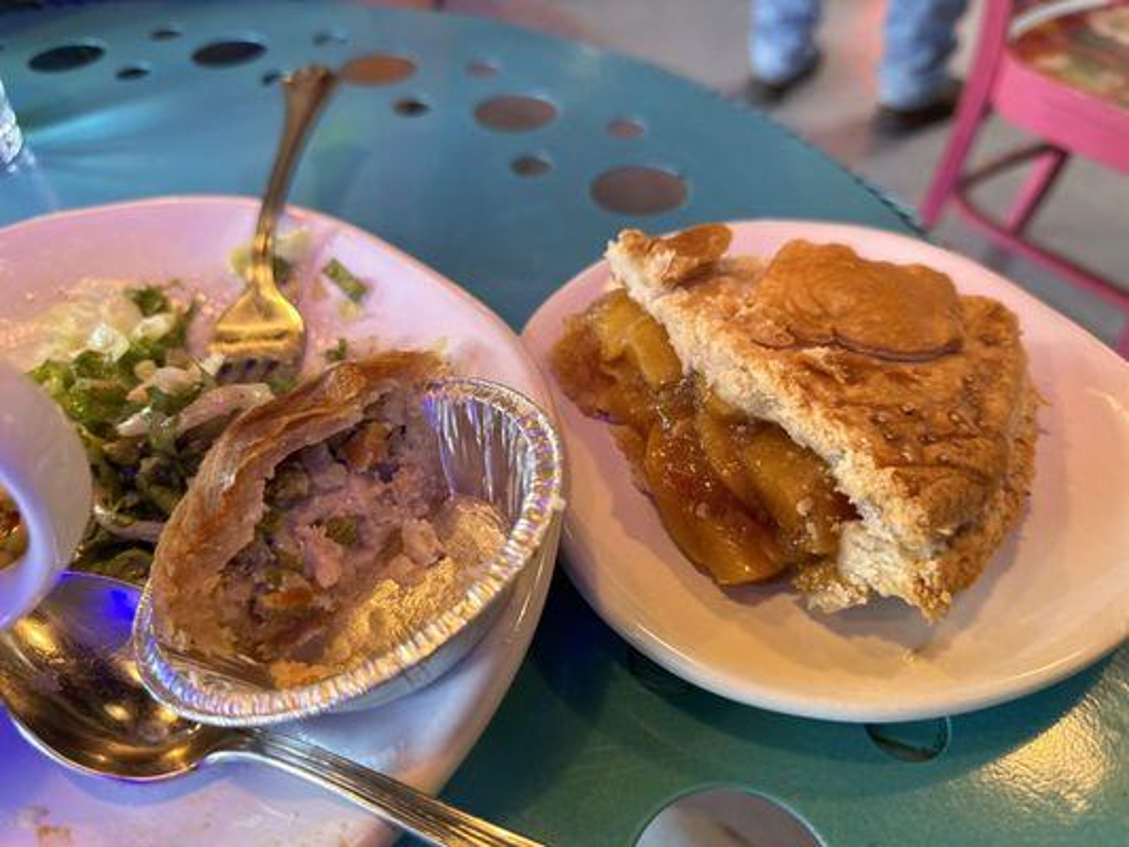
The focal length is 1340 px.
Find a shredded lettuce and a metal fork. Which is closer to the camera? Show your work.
Shredded lettuce: pixel (130, 416), depth ≈ 40.6 cm
Metal fork: pixel (261, 303), depth ≈ 44.7 cm
Depths: 40.6 < 44.7
Closer to the camera: shredded lettuce
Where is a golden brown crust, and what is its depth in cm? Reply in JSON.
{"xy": [867, 409], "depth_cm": 36.4}
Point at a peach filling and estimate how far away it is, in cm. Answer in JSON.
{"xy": [700, 449], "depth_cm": 39.0}
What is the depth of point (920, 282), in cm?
40.4
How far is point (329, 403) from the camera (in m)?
0.36
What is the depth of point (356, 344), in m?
0.44
